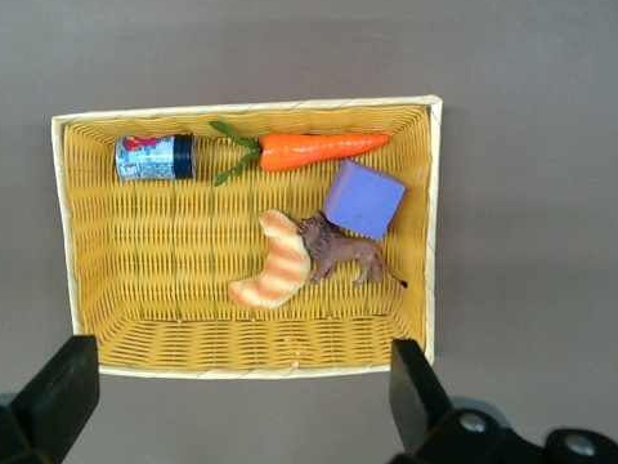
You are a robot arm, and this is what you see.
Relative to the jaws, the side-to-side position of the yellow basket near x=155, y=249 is 5.2 inches to the left.
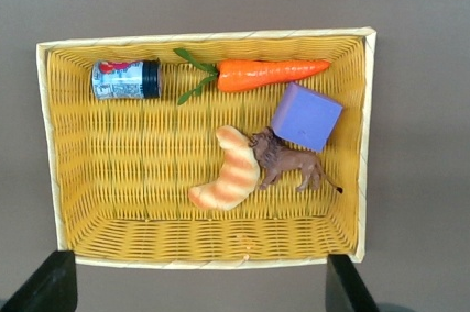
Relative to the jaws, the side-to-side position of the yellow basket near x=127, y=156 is 5.1 inches to the left.
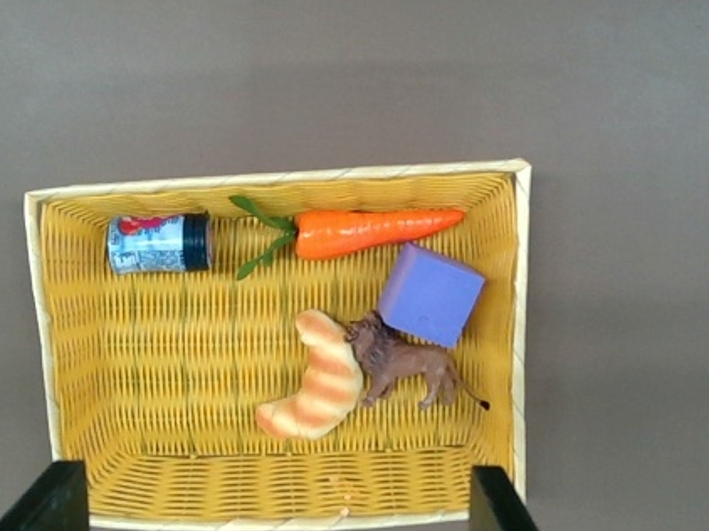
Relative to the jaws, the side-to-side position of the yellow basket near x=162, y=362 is 5.3 inches to the left.
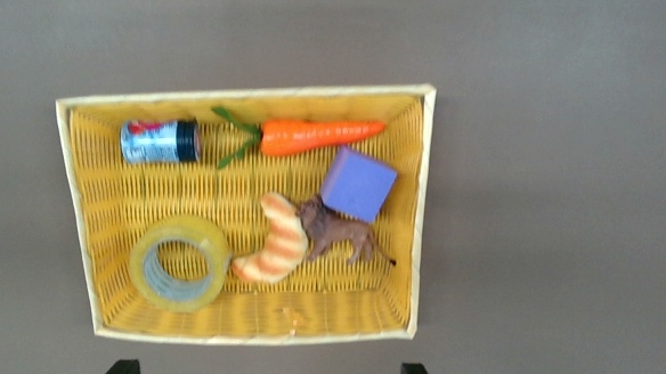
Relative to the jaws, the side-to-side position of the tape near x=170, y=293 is 5.9 inches to the left.
